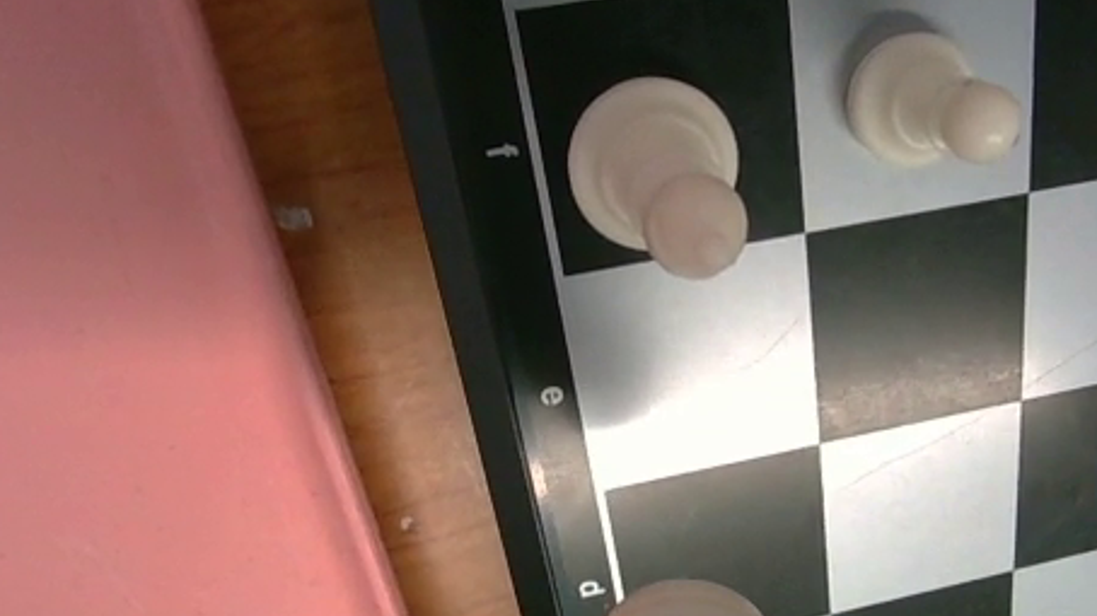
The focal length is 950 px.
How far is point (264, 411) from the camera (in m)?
0.132
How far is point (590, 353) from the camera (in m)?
0.123
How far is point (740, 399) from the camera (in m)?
0.130
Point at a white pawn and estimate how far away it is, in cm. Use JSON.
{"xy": [653, 146], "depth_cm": 10.1}
